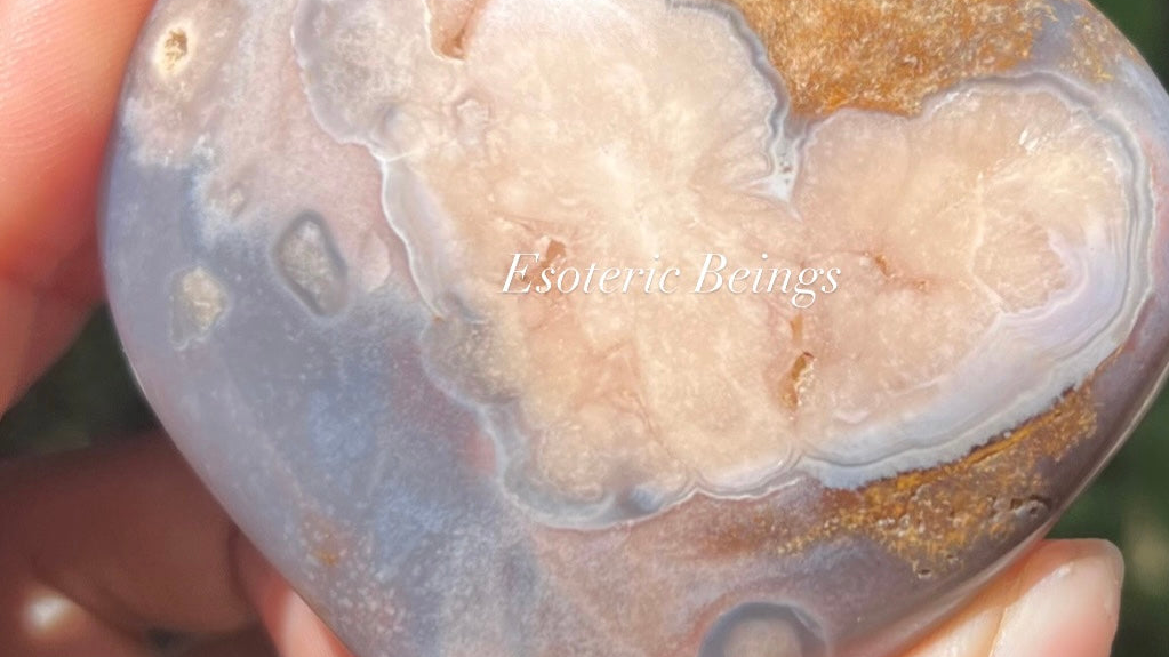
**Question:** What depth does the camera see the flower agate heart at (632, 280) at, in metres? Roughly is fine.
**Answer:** 0.14 metres from the camera.

